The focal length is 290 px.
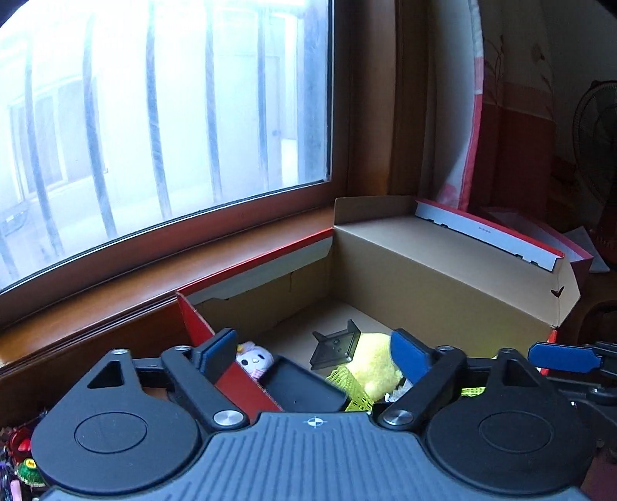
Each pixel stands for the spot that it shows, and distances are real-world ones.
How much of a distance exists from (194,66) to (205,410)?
571mm

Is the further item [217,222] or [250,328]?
[217,222]

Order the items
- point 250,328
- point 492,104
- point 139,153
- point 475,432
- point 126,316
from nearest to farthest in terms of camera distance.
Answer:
point 475,432
point 126,316
point 250,328
point 139,153
point 492,104

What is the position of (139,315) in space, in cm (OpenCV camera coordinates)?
(-20.6, 6.2, 29.0)

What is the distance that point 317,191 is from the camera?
21.51 inches

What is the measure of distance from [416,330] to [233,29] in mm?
630

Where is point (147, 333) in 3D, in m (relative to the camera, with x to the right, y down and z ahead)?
(-0.204, 0.086, 0.303)

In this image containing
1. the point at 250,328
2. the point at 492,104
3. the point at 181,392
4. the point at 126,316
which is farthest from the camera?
the point at 492,104

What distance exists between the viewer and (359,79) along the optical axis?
0.473 m

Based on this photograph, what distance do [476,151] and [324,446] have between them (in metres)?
0.526

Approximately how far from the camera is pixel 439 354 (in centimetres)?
9.8

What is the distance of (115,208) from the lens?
428 millimetres

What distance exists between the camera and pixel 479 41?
13.00 inches

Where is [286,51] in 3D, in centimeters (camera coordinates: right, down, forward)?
(-6.3, -45.8, 50.6)

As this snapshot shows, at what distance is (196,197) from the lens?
534 millimetres

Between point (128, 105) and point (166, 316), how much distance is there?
372 millimetres

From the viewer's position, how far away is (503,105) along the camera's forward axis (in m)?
0.502

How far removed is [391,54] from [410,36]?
0.064 m

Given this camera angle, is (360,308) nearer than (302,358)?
No

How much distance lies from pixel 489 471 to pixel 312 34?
0.619 meters

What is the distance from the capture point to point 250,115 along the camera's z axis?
21.16 inches

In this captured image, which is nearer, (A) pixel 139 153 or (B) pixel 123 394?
(B) pixel 123 394

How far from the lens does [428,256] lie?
35.6 centimetres
